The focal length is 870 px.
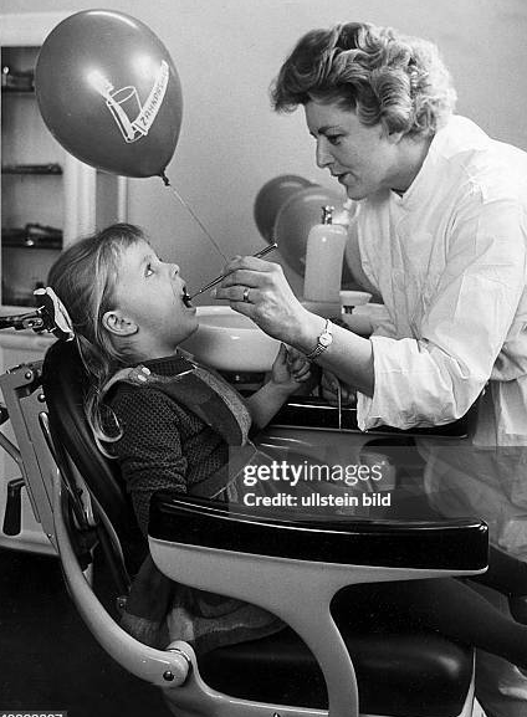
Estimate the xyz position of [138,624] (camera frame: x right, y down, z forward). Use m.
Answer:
(-0.17, 0.37, 1.21)

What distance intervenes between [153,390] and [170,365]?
0.05m

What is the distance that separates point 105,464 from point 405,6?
76 centimetres

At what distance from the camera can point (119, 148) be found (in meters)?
1.21

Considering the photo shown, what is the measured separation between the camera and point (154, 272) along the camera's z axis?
1.22 metres

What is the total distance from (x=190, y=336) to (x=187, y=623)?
1.33ft

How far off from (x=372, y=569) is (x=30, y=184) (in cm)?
72

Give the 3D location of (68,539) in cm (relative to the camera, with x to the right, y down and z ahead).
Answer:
(-29, 27, 127)

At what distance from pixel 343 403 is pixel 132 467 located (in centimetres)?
32

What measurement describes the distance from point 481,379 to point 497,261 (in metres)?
0.16

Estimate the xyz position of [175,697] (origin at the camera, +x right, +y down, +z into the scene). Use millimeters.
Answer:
(-120, 466, 1192)

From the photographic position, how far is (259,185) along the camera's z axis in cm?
126

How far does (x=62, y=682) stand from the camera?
1.33m

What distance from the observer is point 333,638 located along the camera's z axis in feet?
3.61

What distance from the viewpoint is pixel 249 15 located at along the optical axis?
4.04 ft

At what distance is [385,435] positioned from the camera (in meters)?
1.25

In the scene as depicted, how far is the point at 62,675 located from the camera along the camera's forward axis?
1.33 m

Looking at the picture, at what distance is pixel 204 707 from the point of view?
1.18 meters
